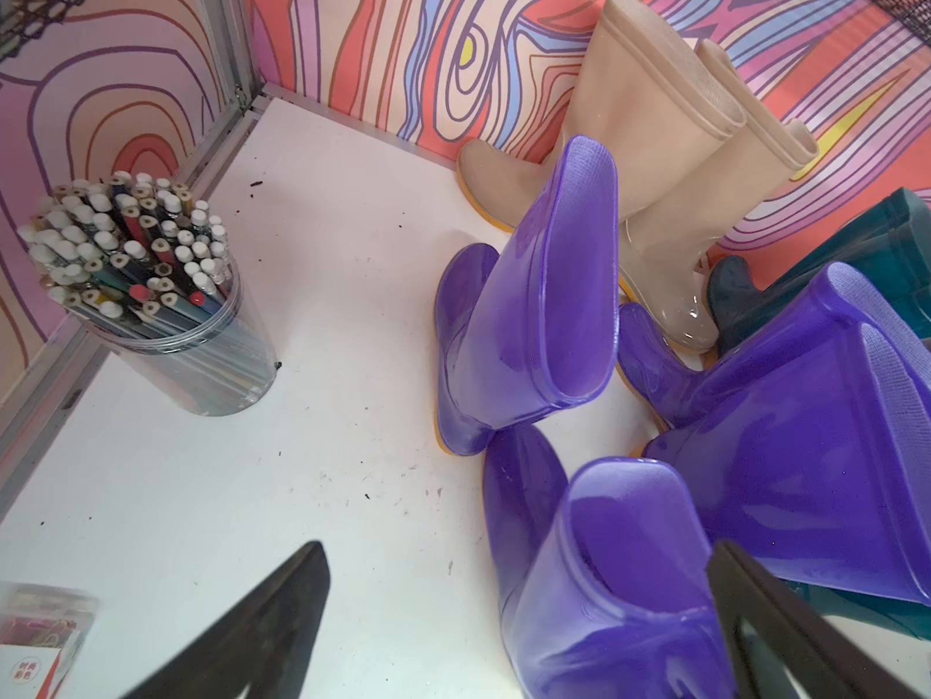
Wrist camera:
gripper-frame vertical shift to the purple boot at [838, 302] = 2.1 cm down
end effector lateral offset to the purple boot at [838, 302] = 24.9 cm right
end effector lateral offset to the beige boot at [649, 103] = 12.3 cm right
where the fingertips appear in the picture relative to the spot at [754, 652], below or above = above
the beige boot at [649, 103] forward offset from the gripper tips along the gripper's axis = 35.5 cm
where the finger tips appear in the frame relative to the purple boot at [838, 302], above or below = below
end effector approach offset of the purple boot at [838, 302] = 22.1 cm
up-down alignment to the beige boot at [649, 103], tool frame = 11.1 cm up
